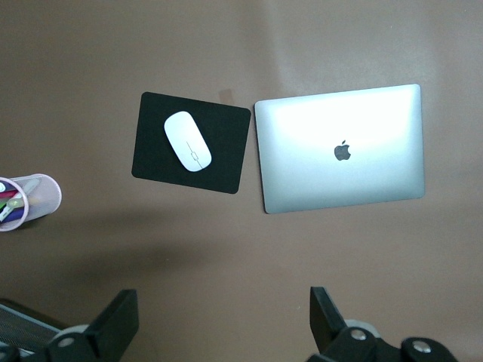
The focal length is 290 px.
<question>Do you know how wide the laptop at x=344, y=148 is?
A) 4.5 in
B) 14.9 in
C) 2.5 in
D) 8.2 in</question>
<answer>D) 8.2 in</answer>
